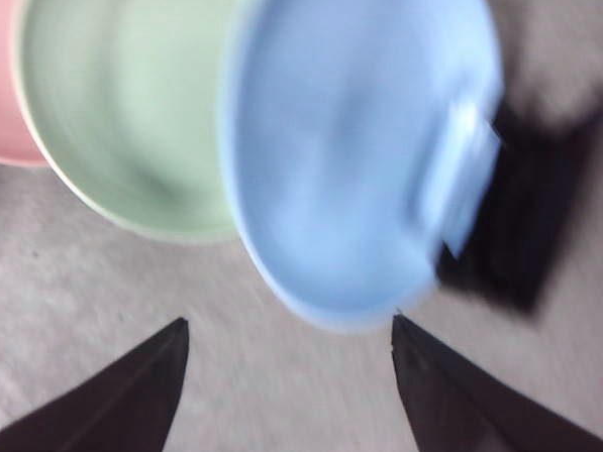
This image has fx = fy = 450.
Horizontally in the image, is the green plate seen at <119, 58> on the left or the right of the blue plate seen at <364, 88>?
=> left
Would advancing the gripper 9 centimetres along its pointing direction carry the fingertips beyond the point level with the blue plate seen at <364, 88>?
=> no
